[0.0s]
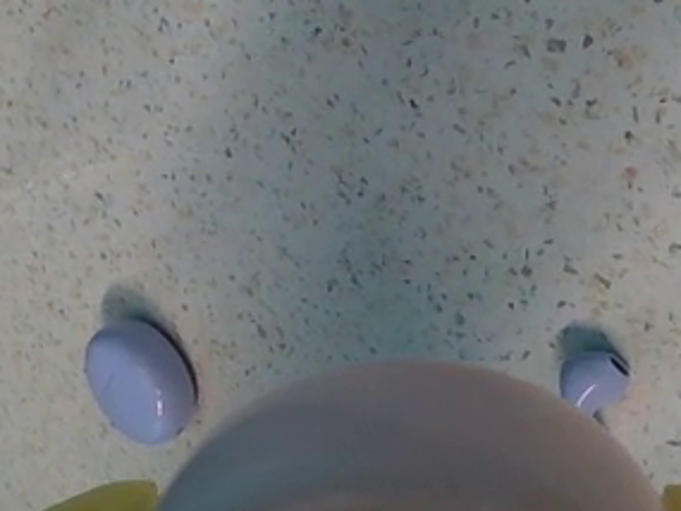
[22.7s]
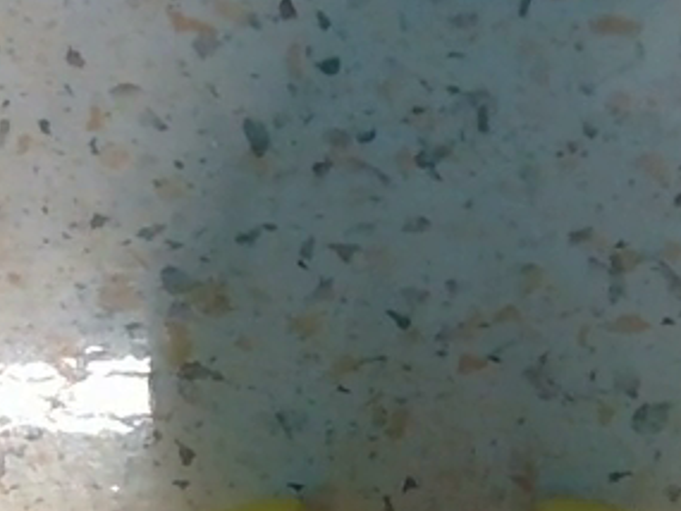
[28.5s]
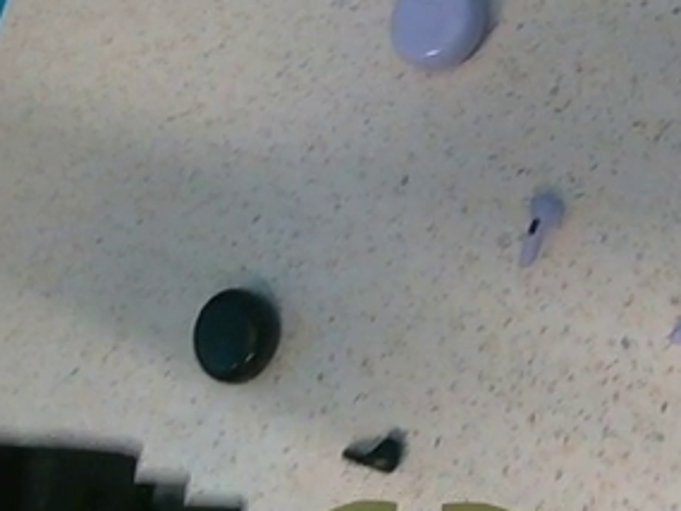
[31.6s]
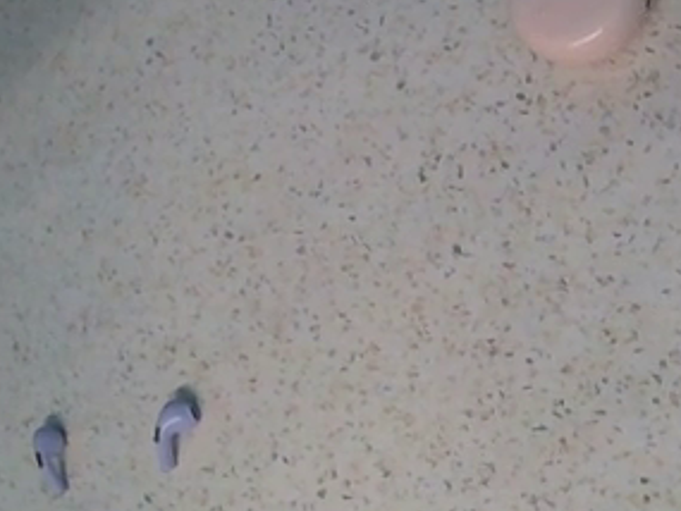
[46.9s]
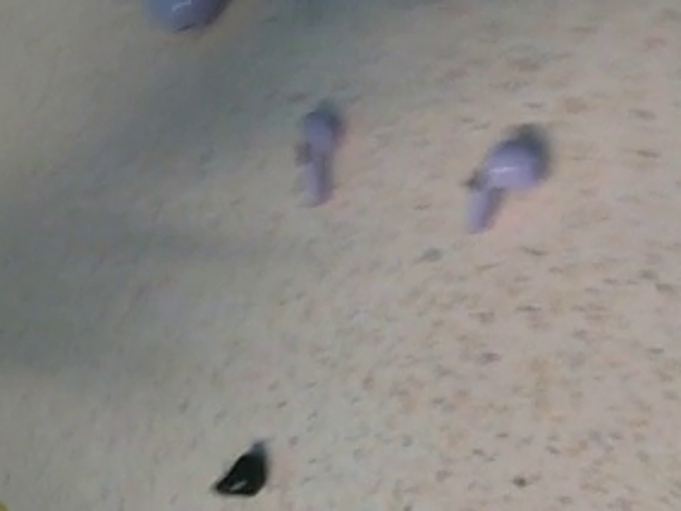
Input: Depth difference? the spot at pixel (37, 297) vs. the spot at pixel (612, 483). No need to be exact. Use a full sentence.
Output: Behind the spot at pixel (612, 483), at a greater camera distance, sits the spot at pixel (37, 297), by 27 cm.
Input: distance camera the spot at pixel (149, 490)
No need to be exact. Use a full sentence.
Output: The z-distance from the camera to the spot at pixel (149, 490) is 42 cm.
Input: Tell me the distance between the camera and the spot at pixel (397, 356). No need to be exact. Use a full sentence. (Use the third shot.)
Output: The z-distance from the camera to the spot at pixel (397, 356) is 44 cm.
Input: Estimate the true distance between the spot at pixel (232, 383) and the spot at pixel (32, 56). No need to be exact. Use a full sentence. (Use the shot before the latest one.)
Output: Between the spot at pixel (232, 383) and the spot at pixel (32, 56), the distance is 22 cm.
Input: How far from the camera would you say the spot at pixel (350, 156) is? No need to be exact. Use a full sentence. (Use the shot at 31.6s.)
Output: The camera sees the spot at pixel (350, 156) at a depth of 37 cm.
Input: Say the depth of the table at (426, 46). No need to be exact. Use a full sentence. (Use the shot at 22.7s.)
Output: The depth of the table at (426, 46) is 8 cm.
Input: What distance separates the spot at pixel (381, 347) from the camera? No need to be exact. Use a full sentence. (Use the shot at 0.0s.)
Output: Seen from the camera, the spot at pixel (381, 347) lies at a depth of 28 cm.
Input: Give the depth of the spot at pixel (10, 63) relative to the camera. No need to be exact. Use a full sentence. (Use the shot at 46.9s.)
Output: From where the picture was taken, the spot at pixel (10, 63) is about 55 cm away.
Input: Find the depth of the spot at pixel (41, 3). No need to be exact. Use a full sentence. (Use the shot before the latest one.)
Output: Along the camera's viewing axis, the spot at pixel (41, 3) is 49 cm out.
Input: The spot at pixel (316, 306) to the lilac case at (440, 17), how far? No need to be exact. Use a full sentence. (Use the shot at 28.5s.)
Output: The distance of the spot at pixel (316, 306) from the lilac case at (440, 17) is about 16 cm.
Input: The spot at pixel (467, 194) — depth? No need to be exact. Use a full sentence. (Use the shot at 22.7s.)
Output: Seen from the camera, the spot at pixel (467, 194) lies at a depth of 8 cm.
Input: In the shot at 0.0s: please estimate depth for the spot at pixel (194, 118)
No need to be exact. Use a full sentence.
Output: The spot at pixel (194, 118) has a depth from the camera of 29 cm.
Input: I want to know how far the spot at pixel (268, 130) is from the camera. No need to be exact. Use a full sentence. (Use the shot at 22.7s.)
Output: The spot at pixel (268, 130) lies at roughly 8 cm from the camera.
